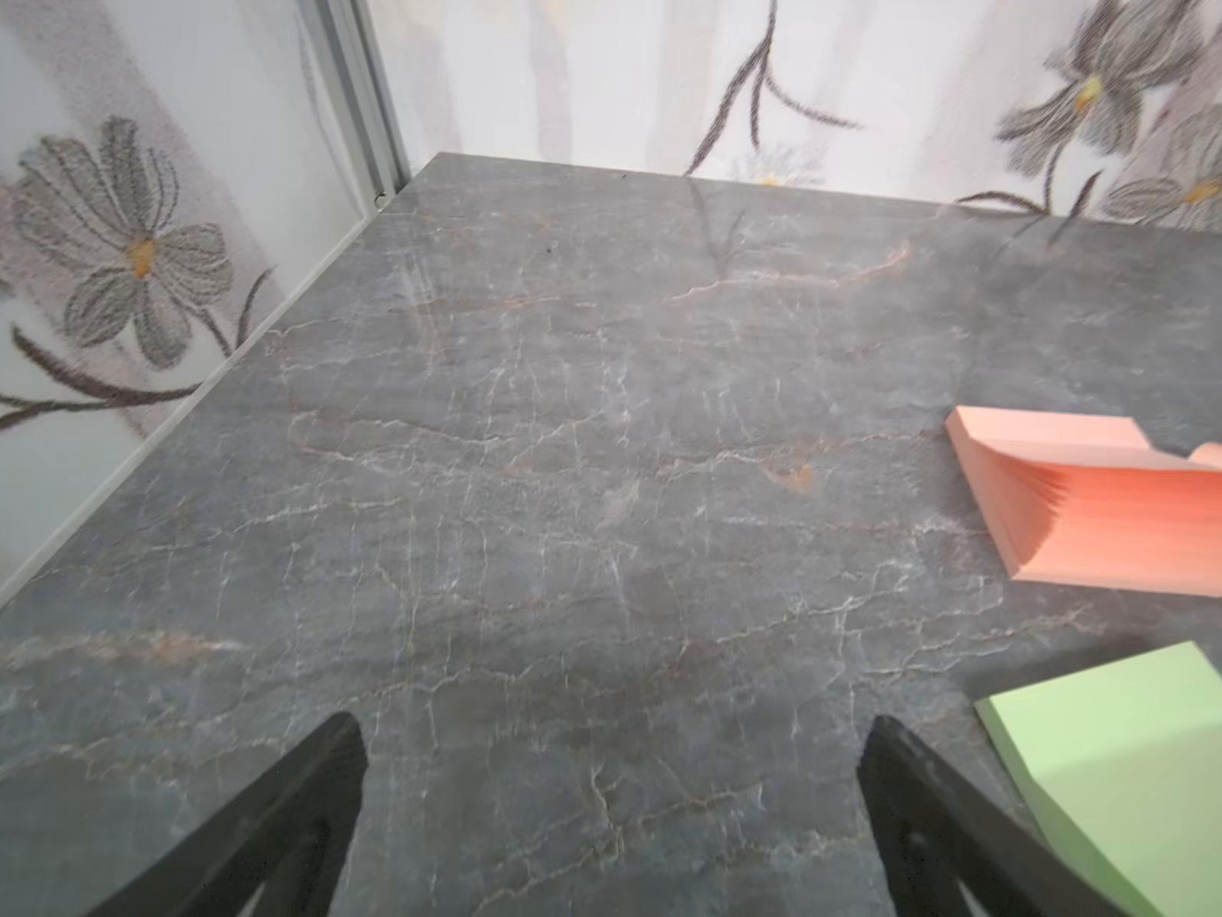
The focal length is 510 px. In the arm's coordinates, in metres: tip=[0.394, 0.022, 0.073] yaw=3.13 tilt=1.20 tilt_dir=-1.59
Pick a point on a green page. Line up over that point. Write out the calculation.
Green page: at (1176, 804)
Going straight down, the gripper lands at: (602, 809)
Offset right in the image ≈ 0.158 m
Offset up in the image ≈ 0.000 m
Image right, in the arm's axes = (cos(yaw), sin(yaw)) = (cos(3.13), sin(3.13)) = (-1.000, 0.012)
Image up, in the arm's axes = (-sin(yaw), cos(yaw)) = (-0.012, -1.000)
Move = offset right × image right + offset up × image up = 0.158 × (-1.000, 0.012) + 0.000 × (-0.012, -1.000) = (-0.158, 0.002) m
Target = tip + move = (0.394, 0.022) + (-0.158, 0.002) = (0.236, 0.024) m
Length of the move = √((-0.158)² + 0.002²) = 0.158 m
Lined up to begin with (within 0.02 m)? 0.158 ≥ 0.02, so no
